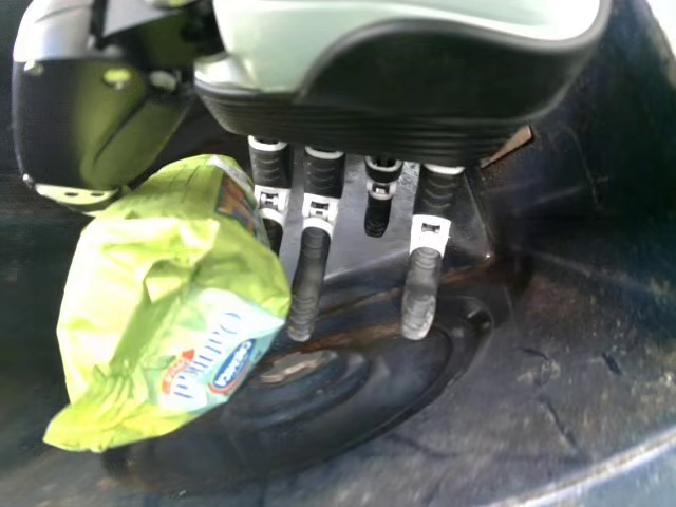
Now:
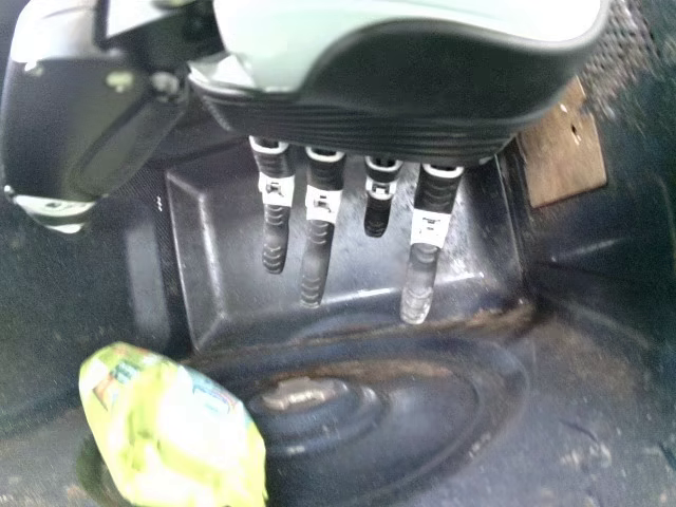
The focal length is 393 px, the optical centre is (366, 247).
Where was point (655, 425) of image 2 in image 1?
[599, 339]
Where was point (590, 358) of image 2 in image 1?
[546, 294]
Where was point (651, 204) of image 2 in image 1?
[568, 149]
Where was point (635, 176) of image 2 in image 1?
[552, 127]
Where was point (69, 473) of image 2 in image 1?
[99, 470]
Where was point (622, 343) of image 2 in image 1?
[570, 276]
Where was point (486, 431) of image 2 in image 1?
[458, 368]
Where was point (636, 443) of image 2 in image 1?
[582, 356]
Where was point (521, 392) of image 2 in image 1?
[486, 331]
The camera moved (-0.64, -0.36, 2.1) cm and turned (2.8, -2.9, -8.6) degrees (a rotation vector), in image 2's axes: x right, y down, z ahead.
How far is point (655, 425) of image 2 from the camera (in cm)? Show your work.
Match in image 1: (599, 339)
Lens distortion: too large to triangulate
Depth by eye ≈ 8.9 cm
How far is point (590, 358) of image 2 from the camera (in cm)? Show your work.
Match in image 1: (546, 294)
Lens distortion: too large to triangulate
Depth by eye ≈ 15.2 cm
